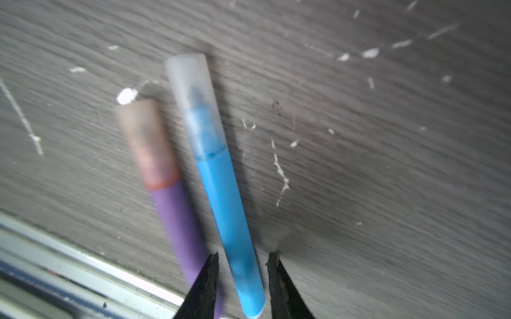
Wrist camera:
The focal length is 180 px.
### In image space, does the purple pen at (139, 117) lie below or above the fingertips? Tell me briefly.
In the image, the purple pen at (139, 117) is above the fingertips.

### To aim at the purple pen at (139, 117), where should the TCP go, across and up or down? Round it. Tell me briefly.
Move the gripper 0.05 m to the left and 0.07 m up.

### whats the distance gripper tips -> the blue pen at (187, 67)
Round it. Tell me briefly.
It's 0.09 m.

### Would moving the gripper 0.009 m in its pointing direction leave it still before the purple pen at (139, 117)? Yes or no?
Yes.

